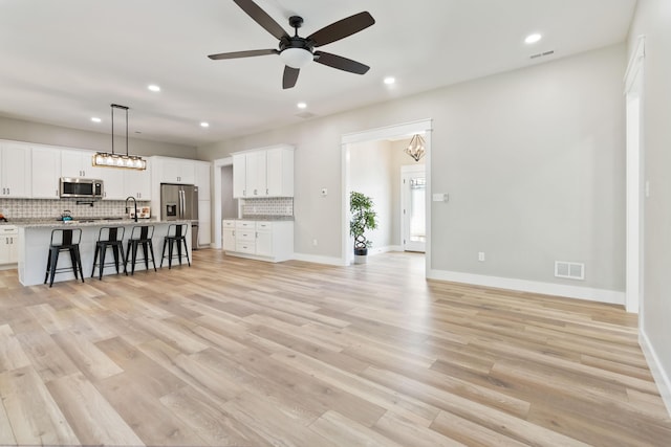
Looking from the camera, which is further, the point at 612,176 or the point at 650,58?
the point at 612,176

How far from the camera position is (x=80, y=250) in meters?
5.17

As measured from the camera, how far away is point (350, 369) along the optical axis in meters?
2.22

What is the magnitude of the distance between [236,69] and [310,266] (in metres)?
3.62

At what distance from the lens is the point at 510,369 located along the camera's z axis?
2215mm

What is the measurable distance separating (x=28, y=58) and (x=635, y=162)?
23.1 ft

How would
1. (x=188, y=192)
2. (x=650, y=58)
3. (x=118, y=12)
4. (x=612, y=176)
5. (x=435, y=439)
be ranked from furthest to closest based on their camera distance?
(x=188, y=192) → (x=612, y=176) → (x=118, y=12) → (x=650, y=58) → (x=435, y=439)

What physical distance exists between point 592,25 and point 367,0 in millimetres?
2400

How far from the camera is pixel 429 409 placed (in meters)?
1.77

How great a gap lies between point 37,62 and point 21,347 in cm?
353

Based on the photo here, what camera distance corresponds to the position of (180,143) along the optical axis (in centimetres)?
916

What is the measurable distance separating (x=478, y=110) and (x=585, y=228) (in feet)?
6.83

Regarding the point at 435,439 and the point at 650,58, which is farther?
the point at 650,58

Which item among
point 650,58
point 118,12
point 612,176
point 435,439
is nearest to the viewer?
point 435,439

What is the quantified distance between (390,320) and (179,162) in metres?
7.49

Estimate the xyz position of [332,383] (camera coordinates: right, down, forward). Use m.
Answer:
(-0.02, 1.02, 2.04)

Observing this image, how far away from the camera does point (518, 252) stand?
171 inches

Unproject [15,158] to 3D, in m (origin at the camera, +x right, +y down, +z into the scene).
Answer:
(-6.22, -1.26, 6.25)

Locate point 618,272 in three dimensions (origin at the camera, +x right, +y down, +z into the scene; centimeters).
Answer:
(326, 57, 371)

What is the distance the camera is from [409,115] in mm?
5301

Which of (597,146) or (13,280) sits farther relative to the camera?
(13,280)

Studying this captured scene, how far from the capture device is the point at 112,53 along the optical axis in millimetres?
3822

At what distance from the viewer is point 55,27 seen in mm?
3262
